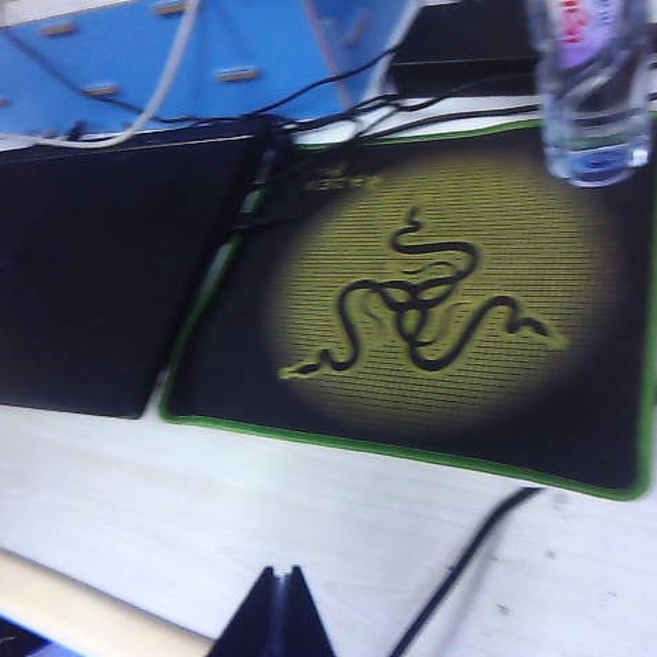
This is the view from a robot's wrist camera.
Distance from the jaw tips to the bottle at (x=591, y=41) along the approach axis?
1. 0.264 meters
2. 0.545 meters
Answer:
1
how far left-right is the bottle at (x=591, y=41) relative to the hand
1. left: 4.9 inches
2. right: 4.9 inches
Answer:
2
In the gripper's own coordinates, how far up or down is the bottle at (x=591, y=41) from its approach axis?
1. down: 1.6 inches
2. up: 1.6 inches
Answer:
2
